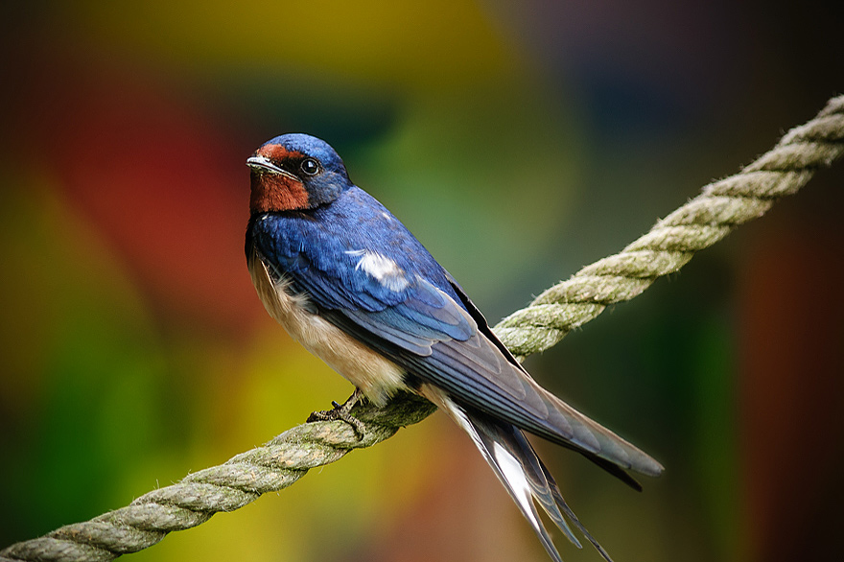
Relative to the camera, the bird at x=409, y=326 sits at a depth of 327mm.
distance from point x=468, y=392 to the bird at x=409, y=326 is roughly 27mm
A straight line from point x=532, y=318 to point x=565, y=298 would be 12mm long.
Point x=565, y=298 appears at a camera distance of 340mm.
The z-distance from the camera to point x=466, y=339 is 325mm.
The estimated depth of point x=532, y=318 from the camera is 341mm.
